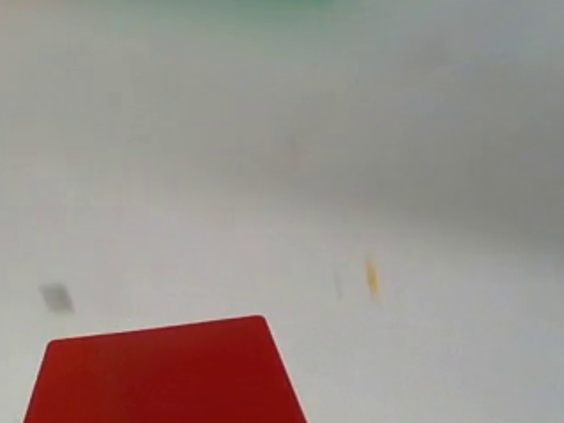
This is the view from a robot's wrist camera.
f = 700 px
Question: Camera-to-surface at [451, 193] range? Tell me briefly.
Answer: About 0.267 m from the camera.

Question: I need the actual distance from the surface at [15, 234] to the surface at [393, 15], not the on-screen one. Tell me briefly.
Answer: 0.170 m

Question: Depth of the surface at [416, 73] from the viewer? Tell me briefly.
Answer: 0.277 m.

Question: Let me check the distance from the surface at [416, 73] to the surface at [409, 82]. Answer in a sentence.
Answer: I'd say 0.004 m.

Question: What's the 3D distance the surface at [416, 284] to the surface at [495, 7]? Tell me briefly.
Answer: roughly 0.107 m

Question: What's the depth to the surface at [15, 234]? Tell me briefly.
Answer: Depth: 0.270 m.

Question: What's the camera's distance to the surface at [495, 7]? Tell me briefly.
Answer: 0.281 m.

